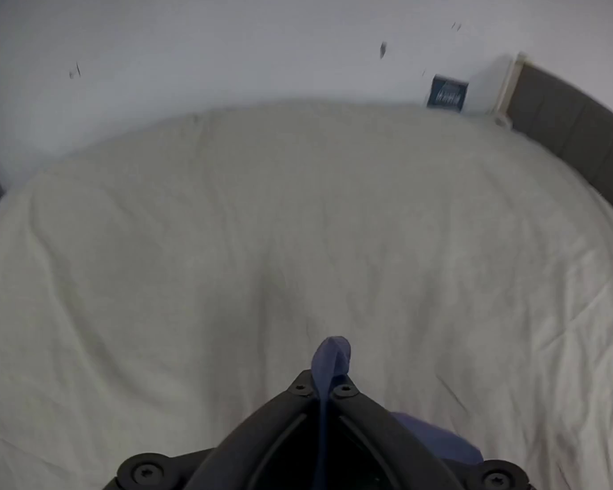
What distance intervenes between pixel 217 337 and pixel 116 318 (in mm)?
127

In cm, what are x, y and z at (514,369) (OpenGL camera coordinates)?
(22.2, -13.2, -18.6)

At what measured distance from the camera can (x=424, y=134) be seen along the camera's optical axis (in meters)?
0.549

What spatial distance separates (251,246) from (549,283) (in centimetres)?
42.8

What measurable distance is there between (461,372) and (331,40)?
2.813 ft

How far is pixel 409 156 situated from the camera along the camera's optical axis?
1.494 ft

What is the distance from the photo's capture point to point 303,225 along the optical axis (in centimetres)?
31.4

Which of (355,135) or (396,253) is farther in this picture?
(355,135)

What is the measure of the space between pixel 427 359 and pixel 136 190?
48.4 centimetres

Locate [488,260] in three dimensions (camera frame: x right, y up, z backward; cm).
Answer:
(24.6, -1.8, -28.2)

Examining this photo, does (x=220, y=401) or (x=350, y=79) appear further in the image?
(x=350, y=79)

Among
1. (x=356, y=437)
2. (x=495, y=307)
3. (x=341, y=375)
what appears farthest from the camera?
(x=495, y=307)

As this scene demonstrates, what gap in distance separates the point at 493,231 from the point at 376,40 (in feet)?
2.301

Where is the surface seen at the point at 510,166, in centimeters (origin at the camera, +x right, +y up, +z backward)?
(50.8, 21.0, -48.2)

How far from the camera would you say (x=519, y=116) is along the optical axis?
675 mm

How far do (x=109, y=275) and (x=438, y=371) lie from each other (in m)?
0.384

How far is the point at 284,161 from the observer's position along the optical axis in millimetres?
418

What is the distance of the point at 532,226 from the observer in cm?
33.4

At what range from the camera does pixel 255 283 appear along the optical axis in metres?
0.257

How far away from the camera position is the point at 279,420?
2.68 inches

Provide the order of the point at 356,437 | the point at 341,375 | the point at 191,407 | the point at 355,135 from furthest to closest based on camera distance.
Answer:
1. the point at 355,135
2. the point at 191,407
3. the point at 341,375
4. the point at 356,437

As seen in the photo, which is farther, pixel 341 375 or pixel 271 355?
pixel 271 355

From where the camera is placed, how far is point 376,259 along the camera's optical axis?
281mm
